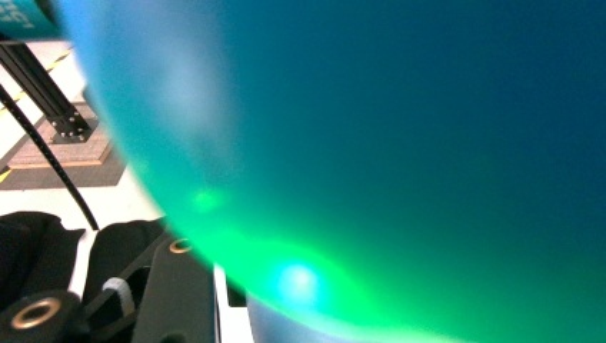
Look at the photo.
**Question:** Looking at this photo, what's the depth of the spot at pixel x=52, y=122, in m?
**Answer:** The spot at pixel x=52, y=122 appears at a camera distance of 1.354 meters.

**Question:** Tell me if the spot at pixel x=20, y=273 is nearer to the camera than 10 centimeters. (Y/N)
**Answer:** N.

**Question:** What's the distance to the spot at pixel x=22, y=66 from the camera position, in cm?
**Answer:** Along the camera's viewing axis, the spot at pixel x=22, y=66 is 117.5 centimeters out.

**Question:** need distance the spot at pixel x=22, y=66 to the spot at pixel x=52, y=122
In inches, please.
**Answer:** The distance from the spot at pixel x=22, y=66 to the spot at pixel x=52, y=122 is 10.2 inches.

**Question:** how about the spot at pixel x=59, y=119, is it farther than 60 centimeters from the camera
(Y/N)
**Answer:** Y.

